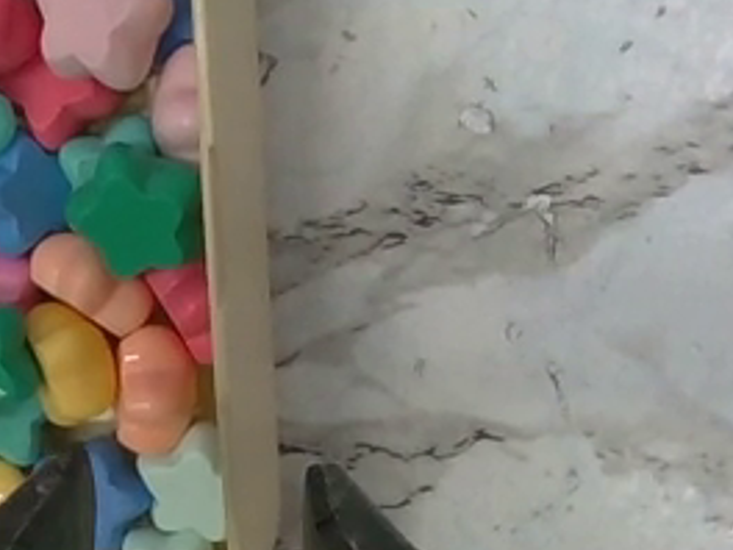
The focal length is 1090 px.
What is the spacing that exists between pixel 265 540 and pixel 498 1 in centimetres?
10.4

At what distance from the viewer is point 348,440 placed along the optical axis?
8.50 inches

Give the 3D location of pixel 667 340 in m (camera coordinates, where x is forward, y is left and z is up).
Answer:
(0.205, -0.054, -0.012)

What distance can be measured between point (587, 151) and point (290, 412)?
75mm

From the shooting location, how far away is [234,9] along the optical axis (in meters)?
0.177

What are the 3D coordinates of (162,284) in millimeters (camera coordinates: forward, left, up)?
(191, 36, -2)

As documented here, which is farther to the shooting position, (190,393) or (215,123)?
(190,393)

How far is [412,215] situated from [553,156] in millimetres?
27

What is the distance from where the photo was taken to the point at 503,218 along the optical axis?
205mm

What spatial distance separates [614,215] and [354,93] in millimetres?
52

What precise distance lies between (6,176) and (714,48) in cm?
12.4

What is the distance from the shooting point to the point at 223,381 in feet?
0.560

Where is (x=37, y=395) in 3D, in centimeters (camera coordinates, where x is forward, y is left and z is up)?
(20.1, 6.3, -2.3)

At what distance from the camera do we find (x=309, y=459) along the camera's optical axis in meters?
0.218

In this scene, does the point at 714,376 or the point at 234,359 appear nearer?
the point at 234,359

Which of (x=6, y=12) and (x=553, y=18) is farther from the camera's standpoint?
(x=553, y=18)

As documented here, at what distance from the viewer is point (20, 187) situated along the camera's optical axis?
0.189 metres

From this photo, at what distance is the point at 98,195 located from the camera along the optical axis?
0.178 m

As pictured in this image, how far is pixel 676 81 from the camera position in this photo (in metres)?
0.197

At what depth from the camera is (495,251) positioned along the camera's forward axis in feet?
0.675

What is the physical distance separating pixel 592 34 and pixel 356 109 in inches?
1.69
